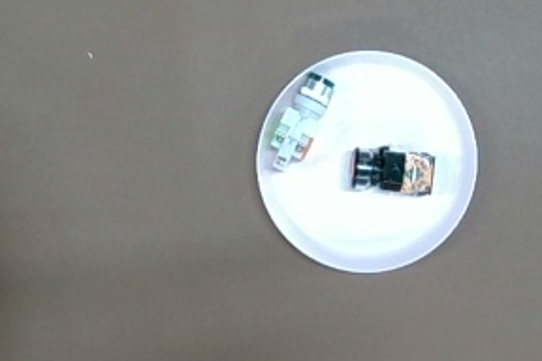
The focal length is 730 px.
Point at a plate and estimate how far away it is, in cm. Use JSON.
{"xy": [394, 102], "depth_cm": 61.7}
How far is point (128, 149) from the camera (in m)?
0.630
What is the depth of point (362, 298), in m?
0.644
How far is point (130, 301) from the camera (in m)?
0.648
